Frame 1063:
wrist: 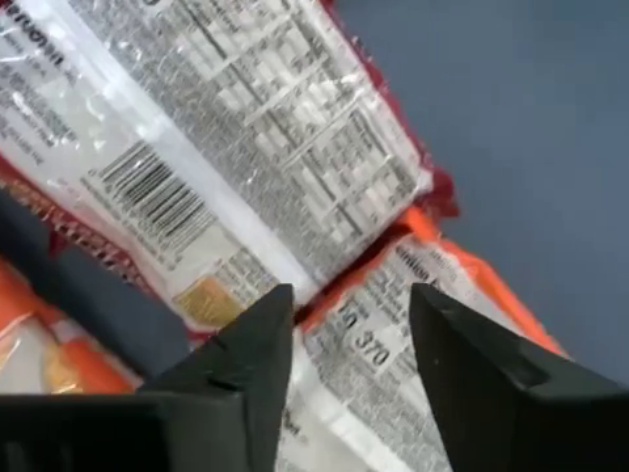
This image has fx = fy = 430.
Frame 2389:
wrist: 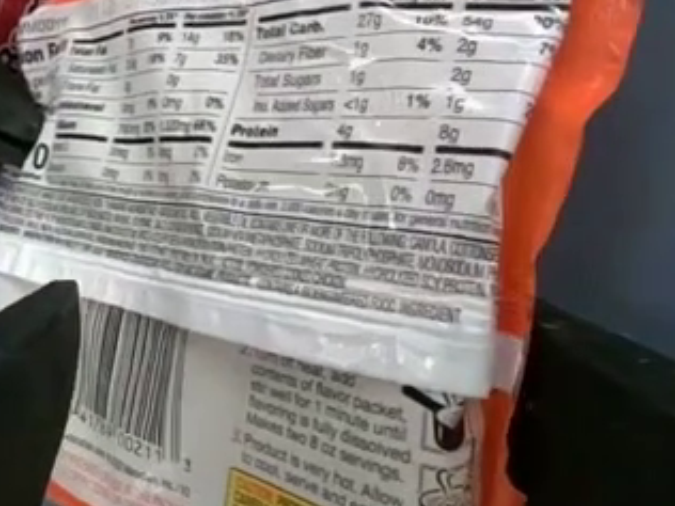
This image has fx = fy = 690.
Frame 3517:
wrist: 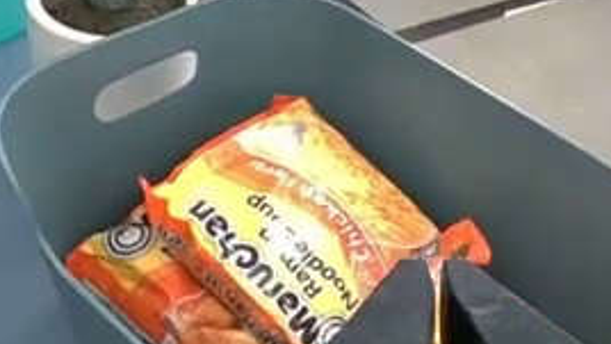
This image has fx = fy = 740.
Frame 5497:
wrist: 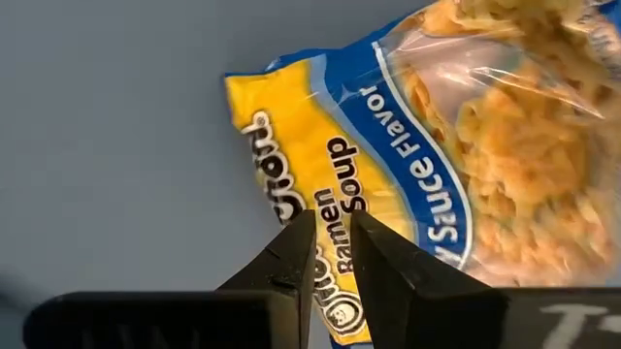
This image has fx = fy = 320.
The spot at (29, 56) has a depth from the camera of 11.6 cm.
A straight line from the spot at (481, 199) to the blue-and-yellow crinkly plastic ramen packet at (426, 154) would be 2.9 cm long.
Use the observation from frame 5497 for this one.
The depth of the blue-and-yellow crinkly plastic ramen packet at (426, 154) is 11.3 cm.
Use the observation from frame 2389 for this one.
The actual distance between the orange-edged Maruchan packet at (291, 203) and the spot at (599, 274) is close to 4.9 cm.
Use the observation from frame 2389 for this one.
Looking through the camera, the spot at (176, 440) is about 11.1 cm away.
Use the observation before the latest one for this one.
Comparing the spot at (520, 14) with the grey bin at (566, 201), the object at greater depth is the spot at (520, 14).
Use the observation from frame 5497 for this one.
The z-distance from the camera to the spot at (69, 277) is 16.8 cm.
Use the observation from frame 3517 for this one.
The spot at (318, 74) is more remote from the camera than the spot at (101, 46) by 7.3 cm.
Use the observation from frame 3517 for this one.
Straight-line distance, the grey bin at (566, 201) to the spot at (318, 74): 14.6 cm.
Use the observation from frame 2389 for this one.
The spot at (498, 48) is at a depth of 9.5 cm.
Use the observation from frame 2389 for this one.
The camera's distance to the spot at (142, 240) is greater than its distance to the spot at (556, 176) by 2.7 cm.
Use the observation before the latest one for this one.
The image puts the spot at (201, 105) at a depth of 38.8 cm.
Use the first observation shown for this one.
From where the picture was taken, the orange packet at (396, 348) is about 13.1 cm away.
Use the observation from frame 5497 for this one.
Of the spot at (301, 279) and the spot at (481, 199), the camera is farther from the spot at (481, 199).
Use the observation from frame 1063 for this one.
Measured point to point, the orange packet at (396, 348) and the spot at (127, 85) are 10.5 cm apart.
